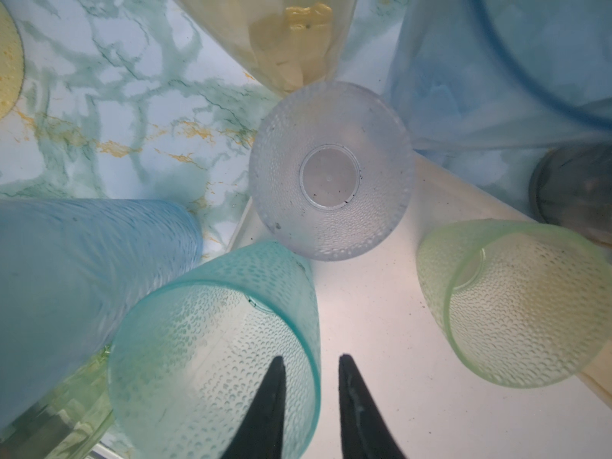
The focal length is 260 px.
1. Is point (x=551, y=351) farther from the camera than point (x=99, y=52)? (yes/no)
No
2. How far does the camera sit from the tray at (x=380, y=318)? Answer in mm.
That's 205mm.
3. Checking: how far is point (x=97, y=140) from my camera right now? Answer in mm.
Looks like 206mm.
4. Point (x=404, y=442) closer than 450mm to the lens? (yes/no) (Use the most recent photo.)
Yes
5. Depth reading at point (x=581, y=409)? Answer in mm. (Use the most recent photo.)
Its depth is about 201mm.
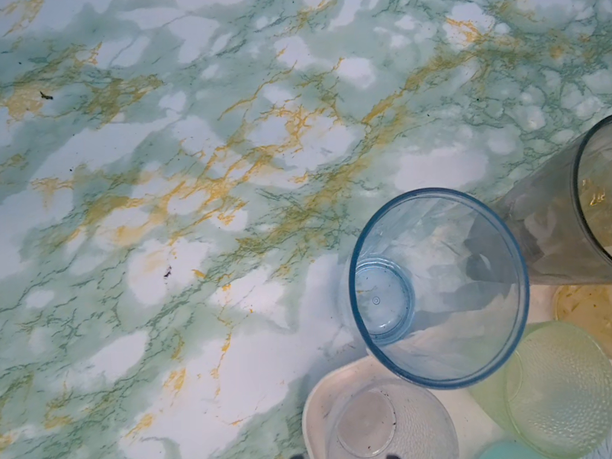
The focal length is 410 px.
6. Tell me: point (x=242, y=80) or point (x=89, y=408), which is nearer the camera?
Point (x=89, y=408), it seems.
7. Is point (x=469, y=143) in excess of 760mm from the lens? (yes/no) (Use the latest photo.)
No
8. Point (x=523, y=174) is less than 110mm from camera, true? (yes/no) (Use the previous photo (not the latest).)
No
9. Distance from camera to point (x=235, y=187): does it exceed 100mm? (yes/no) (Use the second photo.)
Yes
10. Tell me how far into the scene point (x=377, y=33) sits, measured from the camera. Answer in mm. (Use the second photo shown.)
Maybe 356mm.
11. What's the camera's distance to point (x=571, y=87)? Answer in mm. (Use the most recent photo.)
Point (x=571, y=87) sits about 358mm away.
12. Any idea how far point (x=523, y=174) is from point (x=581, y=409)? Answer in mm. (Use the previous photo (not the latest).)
I'd say 182mm.
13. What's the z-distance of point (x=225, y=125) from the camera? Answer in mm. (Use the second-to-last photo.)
Point (x=225, y=125) sits about 195mm away.
